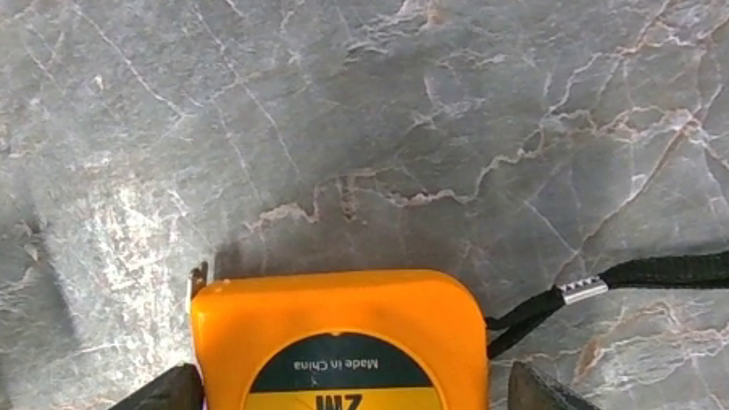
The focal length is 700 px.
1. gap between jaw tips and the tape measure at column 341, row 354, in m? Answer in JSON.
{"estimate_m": 0.012}
